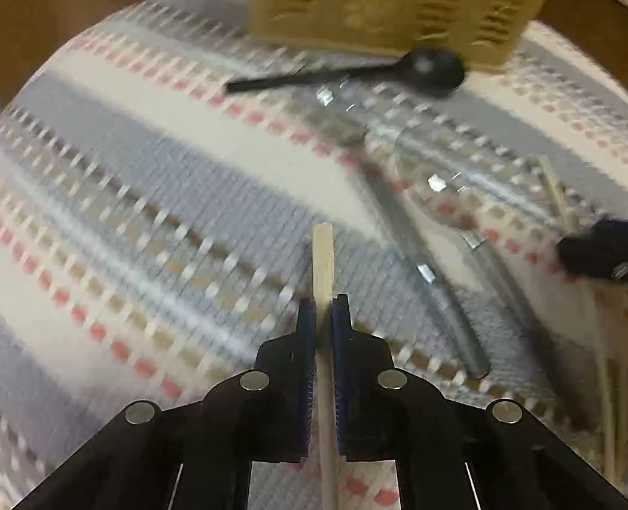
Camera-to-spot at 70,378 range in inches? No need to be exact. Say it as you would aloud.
five inches
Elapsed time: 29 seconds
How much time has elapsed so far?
So far, 29 seconds have elapsed.
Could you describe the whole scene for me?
A black gripper reaches over a striped woven cloth, with a thin pale wooden stick between its fingers. Several utensils lie around it, including a black spoon and some shiny metal and clear pieces. Part of a yellowish-brown basket or bin shows at the top.
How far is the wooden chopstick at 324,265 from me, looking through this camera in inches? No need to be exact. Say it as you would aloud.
six inches
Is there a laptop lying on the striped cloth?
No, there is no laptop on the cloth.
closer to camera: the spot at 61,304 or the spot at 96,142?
the spot at 61,304
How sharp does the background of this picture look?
Rather soft and blurry.
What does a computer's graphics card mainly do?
It mainly renders images and video for display on a screen.
